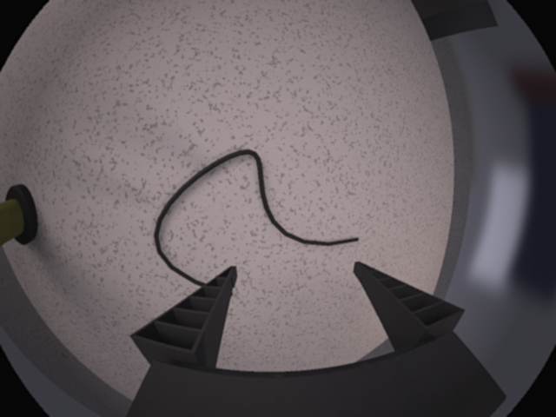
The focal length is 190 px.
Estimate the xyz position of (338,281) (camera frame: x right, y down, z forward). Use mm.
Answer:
(106, 129, 310)

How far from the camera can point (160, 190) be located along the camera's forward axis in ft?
0.61

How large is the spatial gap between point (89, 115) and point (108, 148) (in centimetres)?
5.6

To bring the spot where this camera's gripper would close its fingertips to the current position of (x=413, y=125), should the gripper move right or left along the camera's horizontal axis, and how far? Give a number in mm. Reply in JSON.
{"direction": "right", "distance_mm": 264}

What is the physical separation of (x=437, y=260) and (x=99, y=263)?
33.77 inches

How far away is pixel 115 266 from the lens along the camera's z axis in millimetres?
178

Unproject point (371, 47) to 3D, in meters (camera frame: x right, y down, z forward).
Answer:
(0.168, -0.290, 0.230)

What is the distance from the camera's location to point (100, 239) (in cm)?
16.5

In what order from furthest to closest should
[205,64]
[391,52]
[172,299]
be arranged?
1. [391,52]
2. [172,299]
3. [205,64]

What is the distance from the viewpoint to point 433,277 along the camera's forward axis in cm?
51.4

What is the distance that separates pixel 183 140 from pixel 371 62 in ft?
1.06

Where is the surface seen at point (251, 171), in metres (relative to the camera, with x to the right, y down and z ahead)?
(-0.030, -0.042, 0.217)

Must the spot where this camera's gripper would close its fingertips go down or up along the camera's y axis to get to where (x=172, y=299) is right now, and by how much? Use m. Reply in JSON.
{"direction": "down", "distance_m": 0.073}

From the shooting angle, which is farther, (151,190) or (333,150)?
(333,150)

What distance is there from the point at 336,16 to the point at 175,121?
31.0 centimetres

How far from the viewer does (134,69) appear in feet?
0.45

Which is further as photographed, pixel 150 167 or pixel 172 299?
pixel 172 299

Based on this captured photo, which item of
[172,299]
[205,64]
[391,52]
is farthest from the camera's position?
[391,52]

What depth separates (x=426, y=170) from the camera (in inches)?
13.61

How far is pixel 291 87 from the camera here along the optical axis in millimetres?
208

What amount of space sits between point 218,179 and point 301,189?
10.5cm

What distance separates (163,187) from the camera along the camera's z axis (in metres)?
0.19

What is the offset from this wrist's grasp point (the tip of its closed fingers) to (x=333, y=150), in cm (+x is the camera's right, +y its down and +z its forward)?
(5.9, -13.0, 9.6)

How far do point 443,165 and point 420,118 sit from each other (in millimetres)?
175

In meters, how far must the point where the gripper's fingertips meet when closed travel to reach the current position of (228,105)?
0.18

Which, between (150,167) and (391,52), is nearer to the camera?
(150,167)

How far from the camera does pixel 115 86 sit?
13.3 centimetres
